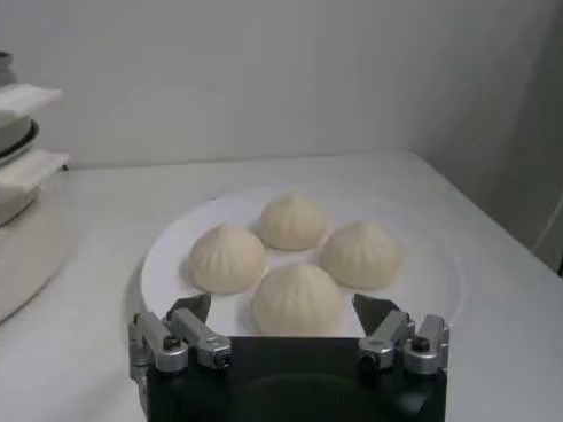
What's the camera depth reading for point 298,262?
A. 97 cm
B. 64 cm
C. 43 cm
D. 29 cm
C. 43 cm
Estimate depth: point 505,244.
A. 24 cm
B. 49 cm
B. 49 cm
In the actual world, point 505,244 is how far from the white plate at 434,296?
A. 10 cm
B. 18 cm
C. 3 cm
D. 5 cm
B. 18 cm
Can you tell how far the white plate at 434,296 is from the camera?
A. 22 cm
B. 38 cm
B. 38 cm
